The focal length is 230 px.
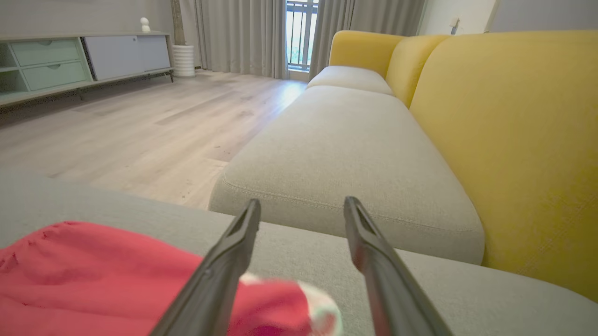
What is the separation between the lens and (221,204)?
46.9 centimetres

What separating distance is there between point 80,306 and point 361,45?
102.56 inches

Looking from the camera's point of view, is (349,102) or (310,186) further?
(349,102)

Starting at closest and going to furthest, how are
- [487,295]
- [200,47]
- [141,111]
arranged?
[487,295], [141,111], [200,47]

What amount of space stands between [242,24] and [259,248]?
12.091 feet

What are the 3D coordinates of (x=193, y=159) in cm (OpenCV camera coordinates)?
(-54.8, -13.8, 119.2)

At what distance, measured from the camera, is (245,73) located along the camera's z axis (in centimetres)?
339.6

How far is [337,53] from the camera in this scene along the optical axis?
7.553 feet

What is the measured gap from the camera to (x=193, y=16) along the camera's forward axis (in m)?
3.093

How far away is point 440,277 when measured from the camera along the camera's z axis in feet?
0.913

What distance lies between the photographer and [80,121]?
1.492m

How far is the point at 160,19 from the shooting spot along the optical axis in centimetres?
258.3

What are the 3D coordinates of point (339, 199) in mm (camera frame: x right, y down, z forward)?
(76, 26, 437)

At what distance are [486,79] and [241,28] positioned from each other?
3397 mm

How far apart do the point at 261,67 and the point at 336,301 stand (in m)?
3.641

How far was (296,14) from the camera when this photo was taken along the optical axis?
303.7cm

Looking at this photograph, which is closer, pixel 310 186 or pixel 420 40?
pixel 310 186

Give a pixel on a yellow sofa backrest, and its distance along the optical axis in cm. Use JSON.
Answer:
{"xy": [514, 140], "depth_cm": 43.6}
